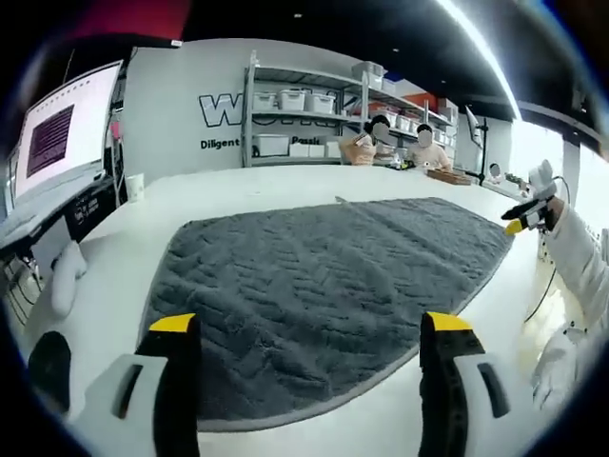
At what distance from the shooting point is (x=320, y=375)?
0.10 m

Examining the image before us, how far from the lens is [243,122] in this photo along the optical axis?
91.15 inches

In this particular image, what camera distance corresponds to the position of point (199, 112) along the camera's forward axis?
80.03 inches

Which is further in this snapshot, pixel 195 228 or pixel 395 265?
pixel 195 228

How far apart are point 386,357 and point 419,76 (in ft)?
15.80

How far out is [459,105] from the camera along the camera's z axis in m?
3.60

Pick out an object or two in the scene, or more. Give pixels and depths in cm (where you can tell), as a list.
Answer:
- monitor (62, 132)
- white table (247, 186): 60.9 cm

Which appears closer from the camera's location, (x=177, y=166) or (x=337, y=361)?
(x=337, y=361)

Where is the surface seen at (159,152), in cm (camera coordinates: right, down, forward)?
(-193.4, -98.1, 195.3)

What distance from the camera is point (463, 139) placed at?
156.49 inches

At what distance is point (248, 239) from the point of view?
0.894 feet

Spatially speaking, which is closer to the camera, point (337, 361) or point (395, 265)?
point (337, 361)

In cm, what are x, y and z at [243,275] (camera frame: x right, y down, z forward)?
(-6.8, 4.9, 19.9)

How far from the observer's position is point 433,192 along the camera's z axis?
0.67 meters

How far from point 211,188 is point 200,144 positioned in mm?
2212

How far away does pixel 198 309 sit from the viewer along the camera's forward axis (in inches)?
5.75

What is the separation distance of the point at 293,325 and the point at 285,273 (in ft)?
0.23

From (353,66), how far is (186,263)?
11.549 feet
